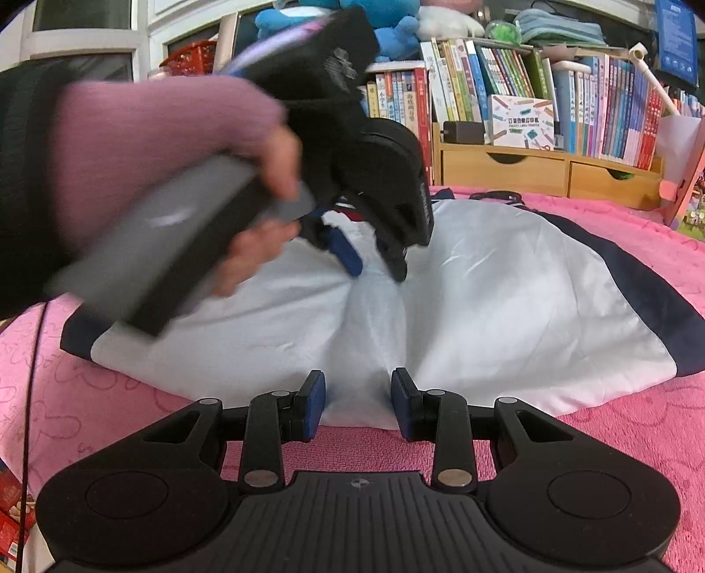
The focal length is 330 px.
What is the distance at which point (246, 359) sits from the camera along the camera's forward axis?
184mm

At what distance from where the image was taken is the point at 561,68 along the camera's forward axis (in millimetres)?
396

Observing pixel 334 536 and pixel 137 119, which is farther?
pixel 137 119

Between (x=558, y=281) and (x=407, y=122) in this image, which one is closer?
(x=558, y=281)

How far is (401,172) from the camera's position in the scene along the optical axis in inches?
6.38

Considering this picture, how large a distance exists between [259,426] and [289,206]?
97 mm

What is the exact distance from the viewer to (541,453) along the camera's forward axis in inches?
2.38

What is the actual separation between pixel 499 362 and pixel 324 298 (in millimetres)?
123

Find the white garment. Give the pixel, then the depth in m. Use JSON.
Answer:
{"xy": [507, 309], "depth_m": 0.188}

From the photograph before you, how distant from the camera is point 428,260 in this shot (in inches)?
9.42

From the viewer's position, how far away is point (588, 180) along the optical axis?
0.455m

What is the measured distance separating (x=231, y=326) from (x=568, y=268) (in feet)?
0.791

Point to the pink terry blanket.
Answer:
(633, 426)

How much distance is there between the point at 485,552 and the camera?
0.037 metres

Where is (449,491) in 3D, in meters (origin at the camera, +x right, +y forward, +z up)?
(0.017, 0.055, -0.036)

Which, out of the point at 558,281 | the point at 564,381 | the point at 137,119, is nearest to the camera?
the point at 137,119

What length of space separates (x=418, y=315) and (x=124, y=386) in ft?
0.662

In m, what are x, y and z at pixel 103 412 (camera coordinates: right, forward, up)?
(-0.164, 0.156, -0.069)

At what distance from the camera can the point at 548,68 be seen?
413 mm
